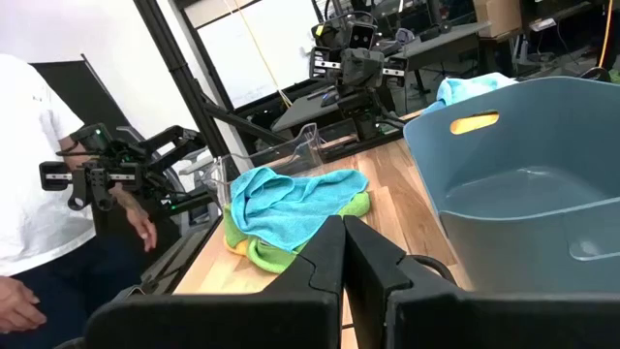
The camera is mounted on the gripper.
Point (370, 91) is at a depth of six hundred ninety-five millimetres.
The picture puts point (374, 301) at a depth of sixty-nine millimetres.
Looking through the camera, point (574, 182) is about three hundred sixty-three millimetres away.
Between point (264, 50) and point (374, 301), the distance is three thousand two hundred seventy-one millimetres.
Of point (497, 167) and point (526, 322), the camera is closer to point (526, 322).
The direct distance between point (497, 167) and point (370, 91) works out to three hundred forty-three millimetres.
